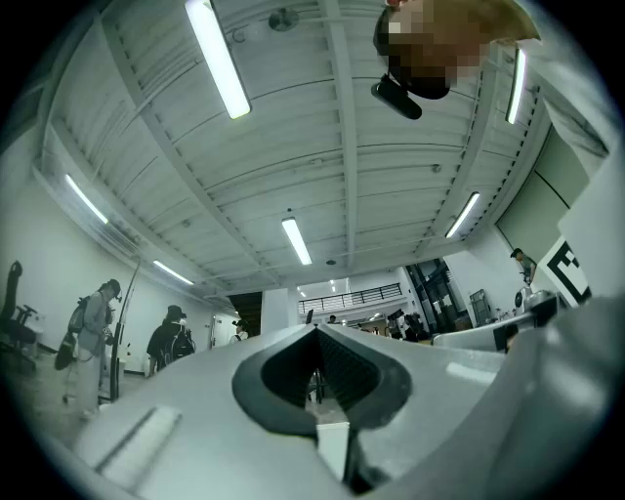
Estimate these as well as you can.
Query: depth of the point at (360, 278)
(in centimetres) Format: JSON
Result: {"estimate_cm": 672.1}
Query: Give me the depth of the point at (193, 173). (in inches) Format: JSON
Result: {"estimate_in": 54.9}
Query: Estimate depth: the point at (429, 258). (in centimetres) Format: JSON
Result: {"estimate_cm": 329.4}
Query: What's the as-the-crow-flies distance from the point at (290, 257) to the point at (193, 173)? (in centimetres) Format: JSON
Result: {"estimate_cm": 226.5}
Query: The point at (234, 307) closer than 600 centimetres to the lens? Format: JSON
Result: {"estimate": true}
